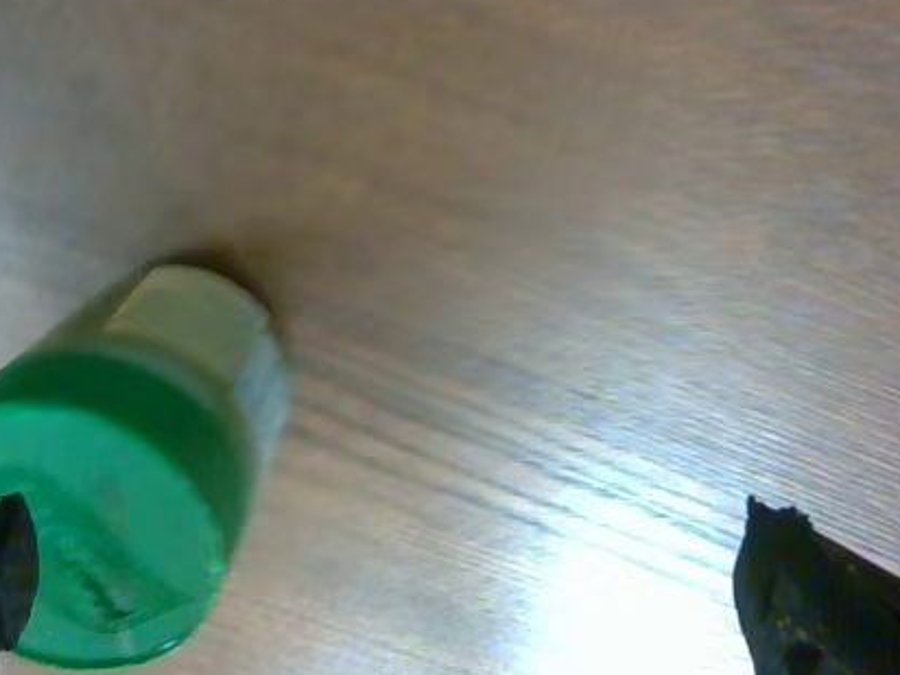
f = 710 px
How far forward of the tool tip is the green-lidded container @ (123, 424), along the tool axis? Approximately 3.8 centimeters.
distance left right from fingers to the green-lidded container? 4.6 centimeters left.
